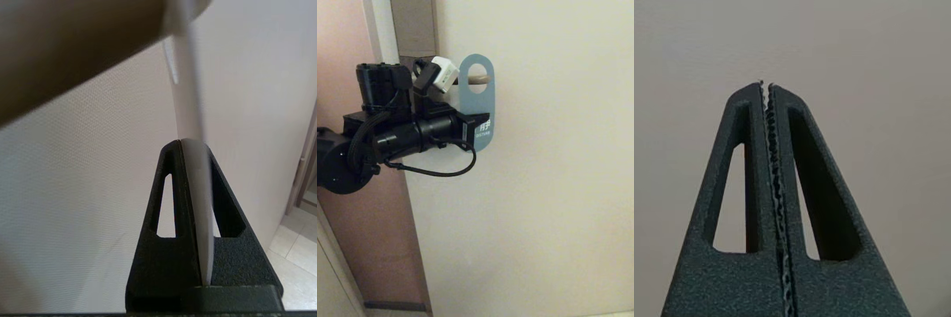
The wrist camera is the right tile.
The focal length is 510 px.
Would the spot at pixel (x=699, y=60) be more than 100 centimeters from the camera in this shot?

nope

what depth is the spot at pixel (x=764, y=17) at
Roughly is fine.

46 centimeters

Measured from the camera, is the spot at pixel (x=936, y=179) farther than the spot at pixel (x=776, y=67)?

yep

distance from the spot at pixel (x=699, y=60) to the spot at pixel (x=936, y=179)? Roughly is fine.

32 centimeters

